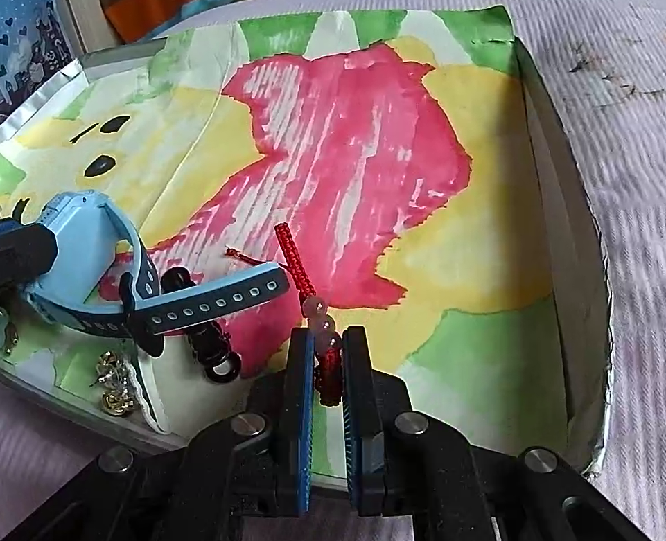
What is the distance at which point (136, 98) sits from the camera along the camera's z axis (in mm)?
268

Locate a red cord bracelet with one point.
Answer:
(292, 258)

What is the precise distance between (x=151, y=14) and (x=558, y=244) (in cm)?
128.6

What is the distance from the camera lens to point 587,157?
0.17m

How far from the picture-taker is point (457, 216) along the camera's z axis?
0.562 feet

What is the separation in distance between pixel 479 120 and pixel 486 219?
2.58 inches

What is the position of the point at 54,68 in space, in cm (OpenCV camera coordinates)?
(-75.2, -52.7, 87.0)

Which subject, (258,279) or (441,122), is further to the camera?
(441,122)

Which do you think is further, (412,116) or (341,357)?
(412,116)

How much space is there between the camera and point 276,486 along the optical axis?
2.64 inches

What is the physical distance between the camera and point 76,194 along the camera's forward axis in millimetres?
150

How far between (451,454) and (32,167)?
0.999 ft

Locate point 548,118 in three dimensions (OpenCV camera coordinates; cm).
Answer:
(9.8, -6.6, 16.6)

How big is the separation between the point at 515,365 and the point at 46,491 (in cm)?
16.9

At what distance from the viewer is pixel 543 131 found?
171 mm

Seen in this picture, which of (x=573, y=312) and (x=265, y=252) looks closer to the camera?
(x=573, y=312)

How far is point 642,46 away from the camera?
190 millimetres

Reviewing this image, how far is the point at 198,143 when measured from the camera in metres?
0.23

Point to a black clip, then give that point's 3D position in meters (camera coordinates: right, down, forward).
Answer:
(213,348), at (-0.041, 0.027, 0.141)
